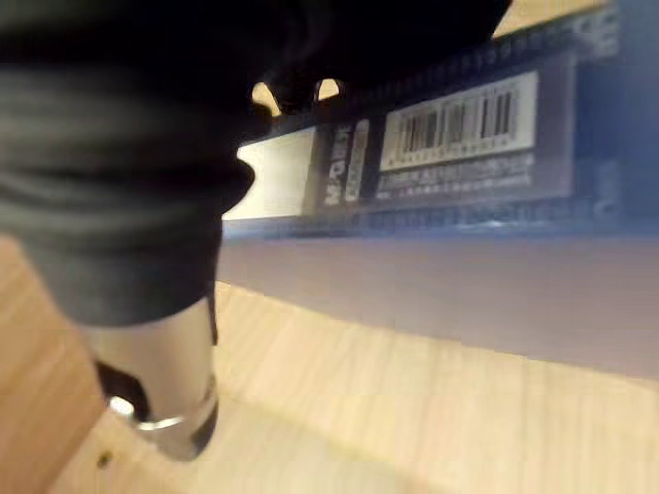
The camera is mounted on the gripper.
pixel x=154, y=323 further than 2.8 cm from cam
Yes.
